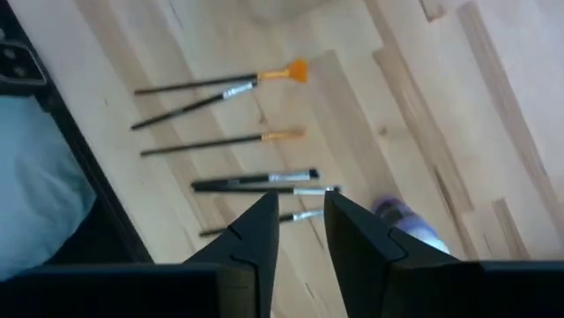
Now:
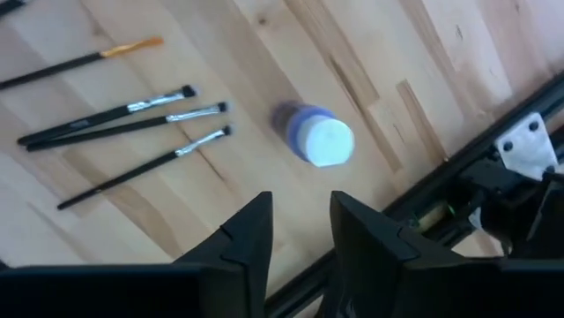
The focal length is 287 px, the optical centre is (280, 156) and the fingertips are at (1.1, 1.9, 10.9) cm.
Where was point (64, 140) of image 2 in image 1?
[219, 190]
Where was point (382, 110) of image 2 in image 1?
[474, 220]
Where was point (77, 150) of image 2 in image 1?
[224, 198]
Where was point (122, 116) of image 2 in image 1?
[262, 182]
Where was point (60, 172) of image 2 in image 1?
[208, 211]
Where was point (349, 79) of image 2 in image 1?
[447, 189]
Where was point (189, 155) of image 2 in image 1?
[302, 222]
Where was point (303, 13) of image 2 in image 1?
[419, 133]
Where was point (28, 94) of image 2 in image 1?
[206, 155]
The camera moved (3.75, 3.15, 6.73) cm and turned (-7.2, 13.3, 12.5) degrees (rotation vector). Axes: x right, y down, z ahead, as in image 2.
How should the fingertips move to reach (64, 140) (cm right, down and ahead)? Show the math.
Same point in image 1: (219, 190)
Lens distortion: small
With the camera's turn undone = (219, 190) rotated by (7.2, -13.3, -12.5) degrees = (152, 176)
Disparity in x = 152 - 64 = 88 px
Pixels from centre = 152 - 280 = -128 px
Depth = (focal length * move right - pixels from centre * move ahead) / disparity = (287 * 3.75 - (-128) * 6.73) / 88 = (1076.25 - (-861.44)) / 88 = 1937.69 / 88 = 22.0 cm
Right of the camera = (x - centre x) * depth / focal length = (64 - 280) * 22.0 / 287 = -16.6 cm
Down from the camera = (y - centre y) * depth / focal length = (140 - 156) * 22.0 / 287 = -1.2 cm
Offset = (right, down, depth) - fingertips = (-16.6, -1.2, 22.0) - (1.1, 1.9, 10.9) = (-17.7, -3.1, 11.1) cm
Would the fingertips close on that exact spot? no
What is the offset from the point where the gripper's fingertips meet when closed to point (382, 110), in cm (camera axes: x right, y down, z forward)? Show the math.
Same point in image 1: (474, 220)
Lens distortion: small
With the camera's turn undone = (474, 220) rotated by (7.2, -13.3, -12.5) degrees = (392, 147)
Disparity in y = 147 - 110 = 37 px
Pixels from centre = 147 - 156 = -9 px
Depth = (focal length * move down - pixels from centre * move ahead) / disparity = (287 * 3.15 - (-9) * 6.73) / 37 = (904.05 - (-60.57)) / 37 = 964.62 / 37 = 26.1 cm
Right of the camera = (x - centre x) * depth / focal length = (382 - 280) * 26.1 / 287 = 9.3 cm
Down from the camera = (y - centre y) * depth / focal length = (110 - 156) * 26.1 / 287 = -4.2 cm
Offset = (right, down, depth) - fingertips = (9.3, -4.2, 26.1) - (1.1, 1.9, 10.9) = (8.2, -6.1, 15.2) cm
Would the fingertips close on that exact spot? no
